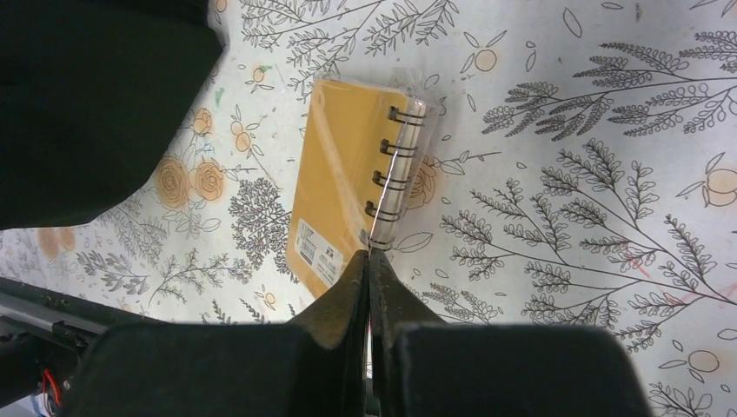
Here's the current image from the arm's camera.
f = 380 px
How far off is the surface at column 149, row 80 from whoever took this picture? Roughly is fine. Answer: 0.21 m
Tell me if the surface at column 517, row 255 is nearer to the camera than 0.2 m. Answer: Yep
Depth estimate for the surface at column 481, row 102, please. Roughly is fine. Answer: 0.17 m
